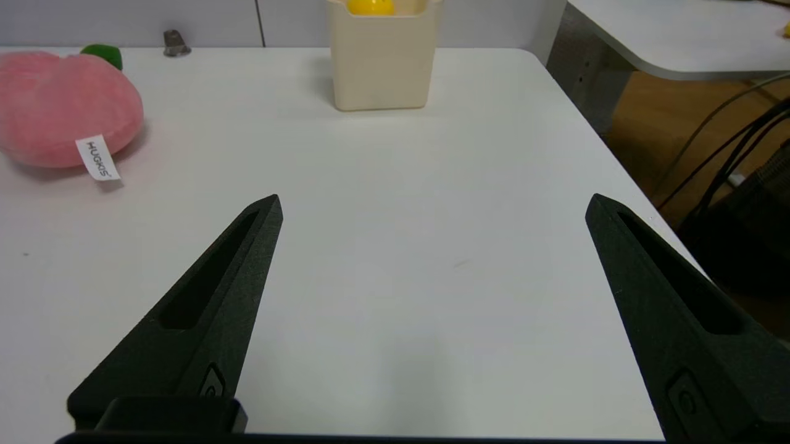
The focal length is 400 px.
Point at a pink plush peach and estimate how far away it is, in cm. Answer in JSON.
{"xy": [70, 99], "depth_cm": 33.5}
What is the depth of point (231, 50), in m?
0.571
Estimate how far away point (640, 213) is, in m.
0.370
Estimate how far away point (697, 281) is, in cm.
8.3
